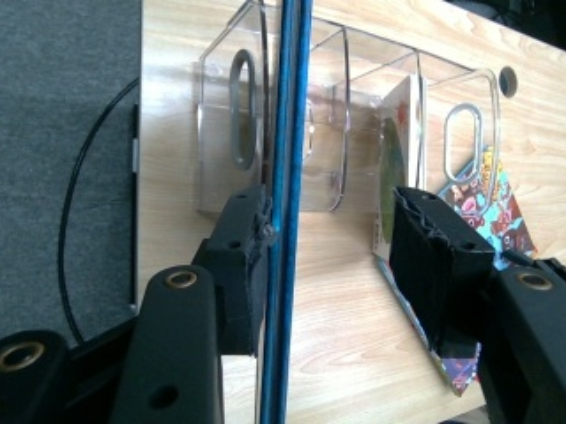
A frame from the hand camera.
When you look at this photo, can you tell me which of the two, pixel [529, 78] or pixel [439, 166], is positioned farther away from the camera that took it? Answer: Pixel [529, 78].
I want to know how far pixel [223, 168] is from the camera. Answer: 38.2 centimetres.
Which lies at the greater depth: pixel [547, 292] or pixel [225, 108]? Answer: Pixel [225, 108].
What distance is pixel [301, 195] from the camera at? Answer: 42.5 centimetres.
So is pixel [142, 230] further from the camera than 70 centimetres, would you say? Answer: No.
Straight-line distance, pixel [225, 108] to pixel [142, 230]? Answer: 14.2 centimetres.
